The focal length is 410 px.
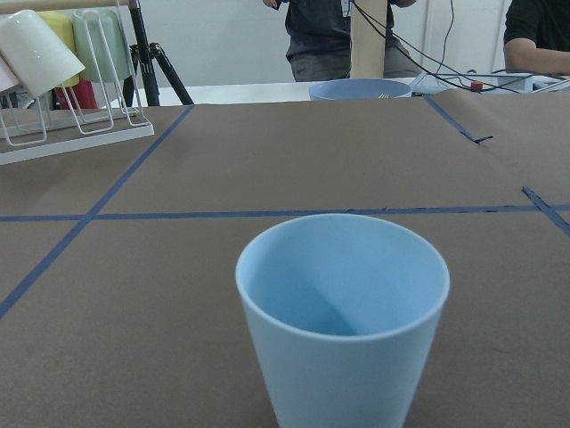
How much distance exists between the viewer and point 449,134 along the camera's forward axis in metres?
0.532

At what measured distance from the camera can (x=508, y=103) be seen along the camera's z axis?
641mm

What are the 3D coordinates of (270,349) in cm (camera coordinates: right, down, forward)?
(-0.5, 4.4, 13.8)

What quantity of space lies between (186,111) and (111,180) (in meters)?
0.274

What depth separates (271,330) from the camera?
131 mm

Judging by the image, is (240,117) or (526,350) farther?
(240,117)

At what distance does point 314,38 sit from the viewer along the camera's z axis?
5.127 feet

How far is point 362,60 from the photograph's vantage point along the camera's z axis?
123.3 centimetres

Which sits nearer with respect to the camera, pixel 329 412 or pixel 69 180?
pixel 329 412

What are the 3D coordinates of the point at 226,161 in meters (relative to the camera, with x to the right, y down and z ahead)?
(-0.069, -0.064, 0.484)

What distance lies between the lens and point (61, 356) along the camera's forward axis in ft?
0.771

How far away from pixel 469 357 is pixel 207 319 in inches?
5.97

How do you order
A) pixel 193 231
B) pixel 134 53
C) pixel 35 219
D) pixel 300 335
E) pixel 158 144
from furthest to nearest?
pixel 134 53
pixel 158 144
pixel 35 219
pixel 193 231
pixel 300 335

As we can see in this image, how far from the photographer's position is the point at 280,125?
60.0 cm

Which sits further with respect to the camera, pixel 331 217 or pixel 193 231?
pixel 193 231

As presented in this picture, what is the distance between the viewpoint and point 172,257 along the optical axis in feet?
1.042

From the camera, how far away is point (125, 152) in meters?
0.527

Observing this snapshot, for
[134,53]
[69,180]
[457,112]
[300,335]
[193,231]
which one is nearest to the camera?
[300,335]

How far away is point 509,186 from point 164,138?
0.427 meters

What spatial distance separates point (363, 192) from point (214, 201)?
0.144 metres

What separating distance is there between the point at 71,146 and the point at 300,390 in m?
0.511

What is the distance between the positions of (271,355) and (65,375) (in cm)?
14.6

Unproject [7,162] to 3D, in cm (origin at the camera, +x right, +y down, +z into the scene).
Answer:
(-34.3, -6.6, 50.9)
